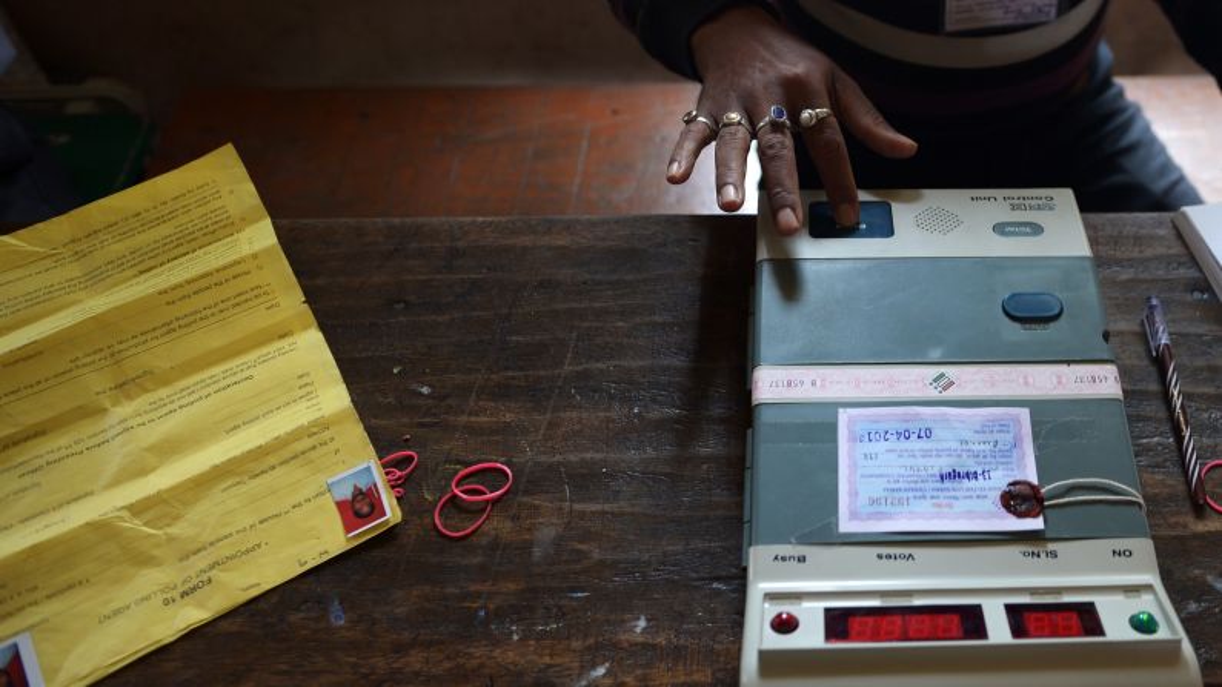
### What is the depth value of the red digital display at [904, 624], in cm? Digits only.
72.6

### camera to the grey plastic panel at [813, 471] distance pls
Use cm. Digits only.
77.6

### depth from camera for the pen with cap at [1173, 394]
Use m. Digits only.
0.822

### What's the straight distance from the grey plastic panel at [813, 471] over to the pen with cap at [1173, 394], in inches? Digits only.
9.2

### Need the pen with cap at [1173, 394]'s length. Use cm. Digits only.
13.2

